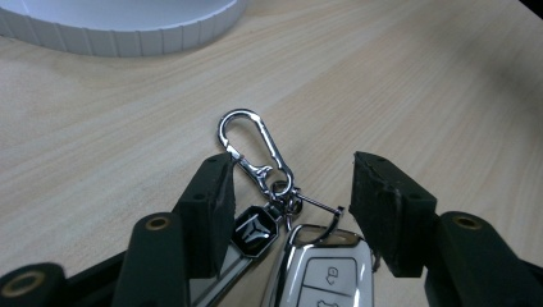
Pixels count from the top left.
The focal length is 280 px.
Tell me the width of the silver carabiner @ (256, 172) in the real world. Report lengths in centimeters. 1.8 centimeters
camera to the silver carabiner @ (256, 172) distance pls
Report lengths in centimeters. 12.0 centimeters
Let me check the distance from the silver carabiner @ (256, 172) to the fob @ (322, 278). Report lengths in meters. 0.049 meters
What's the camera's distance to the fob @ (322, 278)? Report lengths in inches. 3.8 inches
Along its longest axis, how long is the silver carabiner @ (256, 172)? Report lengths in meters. 0.045 meters
